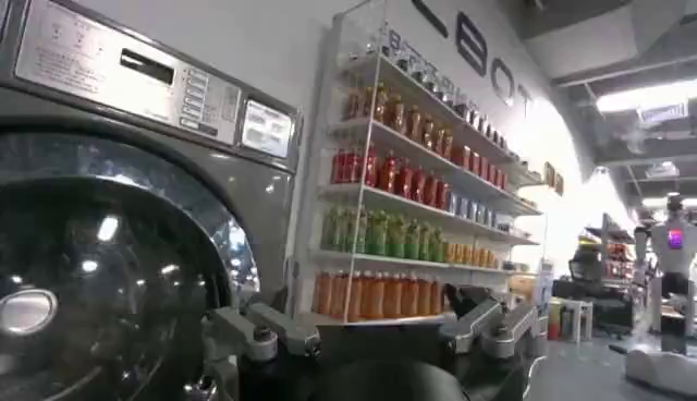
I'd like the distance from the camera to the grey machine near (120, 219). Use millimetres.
550
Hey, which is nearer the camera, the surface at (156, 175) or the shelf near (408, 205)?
surface at (156, 175)
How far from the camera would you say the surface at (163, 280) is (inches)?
23.9
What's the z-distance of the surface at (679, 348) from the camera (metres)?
3.000
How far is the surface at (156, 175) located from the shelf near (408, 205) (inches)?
65.6
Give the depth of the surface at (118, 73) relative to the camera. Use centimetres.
50.9
